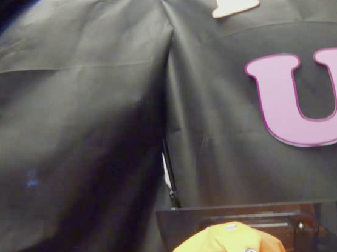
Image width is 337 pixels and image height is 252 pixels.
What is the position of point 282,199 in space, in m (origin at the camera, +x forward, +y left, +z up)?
(0.411, -0.284, -0.211)

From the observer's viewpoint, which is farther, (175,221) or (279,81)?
(279,81)

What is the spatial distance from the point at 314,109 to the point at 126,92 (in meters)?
0.460

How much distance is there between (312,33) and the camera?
402 millimetres

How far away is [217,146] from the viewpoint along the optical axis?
20.30 inches

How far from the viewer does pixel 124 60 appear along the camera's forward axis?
19.65 inches

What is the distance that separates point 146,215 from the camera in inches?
17.57

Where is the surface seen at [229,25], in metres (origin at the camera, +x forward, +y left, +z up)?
(0.553, -0.148, 0.383)

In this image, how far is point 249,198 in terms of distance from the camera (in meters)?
0.459

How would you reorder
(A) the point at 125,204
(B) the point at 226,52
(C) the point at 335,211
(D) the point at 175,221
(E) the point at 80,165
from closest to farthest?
(C) the point at 335,211
(D) the point at 175,221
(E) the point at 80,165
(A) the point at 125,204
(B) the point at 226,52

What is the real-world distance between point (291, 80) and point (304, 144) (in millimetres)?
198

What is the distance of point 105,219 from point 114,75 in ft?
1.183

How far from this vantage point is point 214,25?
58.1cm

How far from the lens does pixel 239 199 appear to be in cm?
46.7

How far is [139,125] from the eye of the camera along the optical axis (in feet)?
1.587

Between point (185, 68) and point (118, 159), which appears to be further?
point (185, 68)

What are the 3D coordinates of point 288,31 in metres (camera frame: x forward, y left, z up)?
(0.445, -0.291, 0.339)

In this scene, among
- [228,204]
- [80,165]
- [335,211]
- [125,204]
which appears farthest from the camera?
[228,204]

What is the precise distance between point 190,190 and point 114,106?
0.314 meters

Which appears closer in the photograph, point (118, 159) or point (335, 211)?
point (335, 211)

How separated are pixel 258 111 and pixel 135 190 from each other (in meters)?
0.381

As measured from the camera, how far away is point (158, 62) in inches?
21.95

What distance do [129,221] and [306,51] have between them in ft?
2.159
